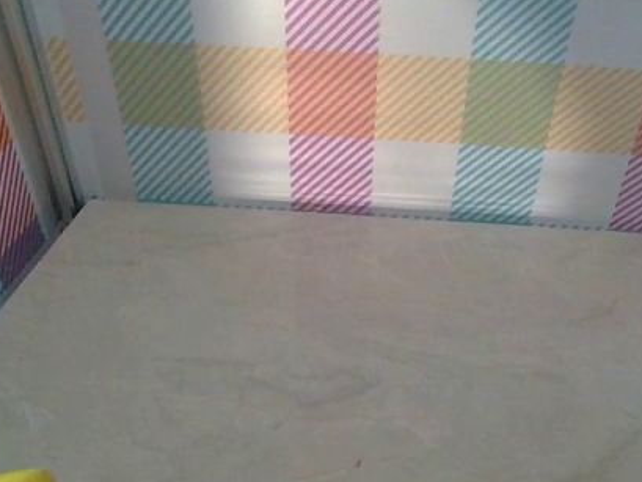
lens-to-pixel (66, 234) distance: 63.4 cm.
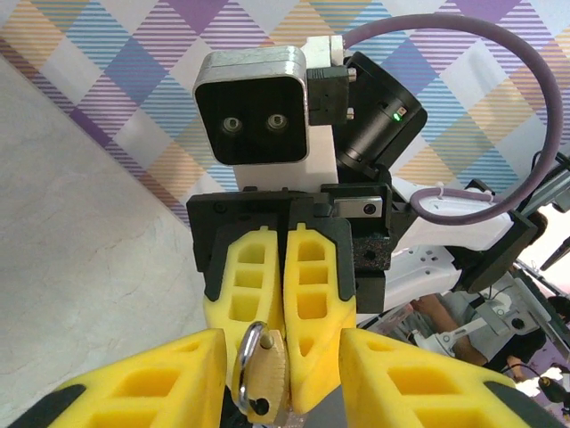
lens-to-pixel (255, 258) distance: 14.2 cm.
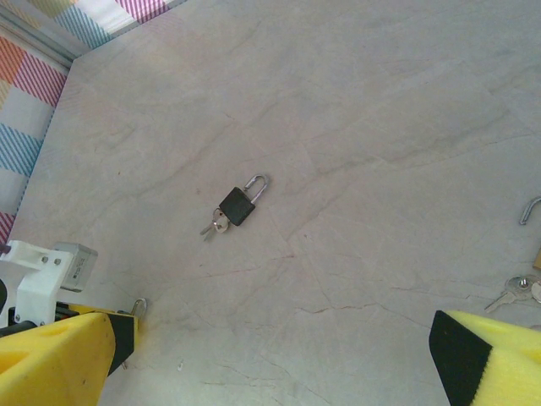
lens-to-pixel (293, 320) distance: 28.1 cm.
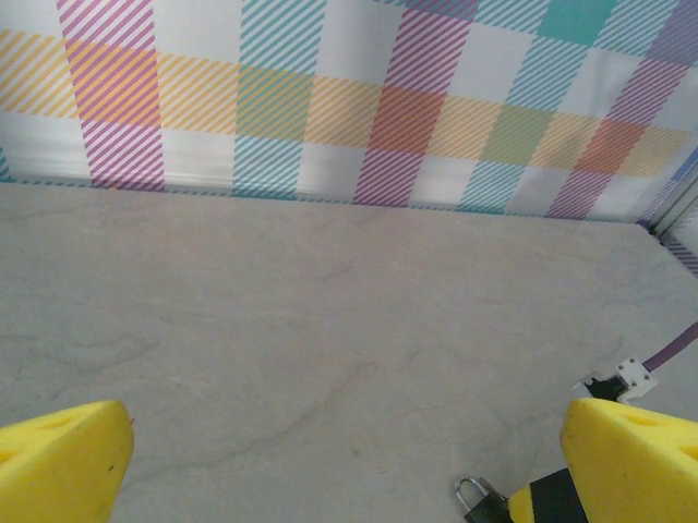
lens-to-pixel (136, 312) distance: 40.8 cm.
